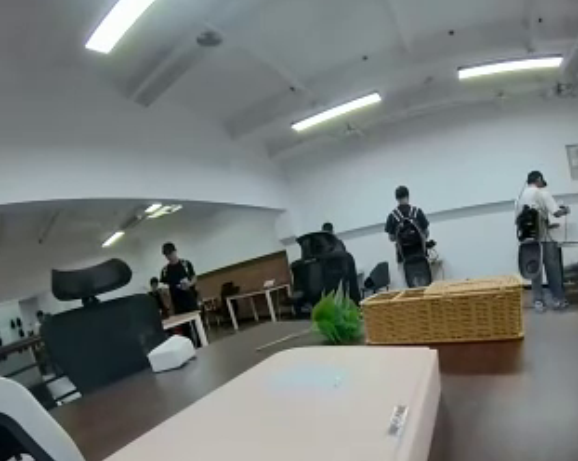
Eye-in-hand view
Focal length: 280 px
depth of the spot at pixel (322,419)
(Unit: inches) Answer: The depth of the spot at pixel (322,419) is 7.2 in.
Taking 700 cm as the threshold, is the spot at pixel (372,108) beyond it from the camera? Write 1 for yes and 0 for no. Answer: 0
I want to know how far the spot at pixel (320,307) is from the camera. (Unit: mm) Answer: Along the camera's viewing axis, the spot at pixel (320,307) is 629 mm out.
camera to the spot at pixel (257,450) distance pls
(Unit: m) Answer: The distance between the lens and the spot at pixel (257,450) is 0.130 m.
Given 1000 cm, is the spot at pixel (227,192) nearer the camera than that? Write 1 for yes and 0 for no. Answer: 1
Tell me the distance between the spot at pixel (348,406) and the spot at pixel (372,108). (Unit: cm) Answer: The straight-line distance between the spot at pixel (348,406) and the spot at pixel (372,108) is 483.7 cm.
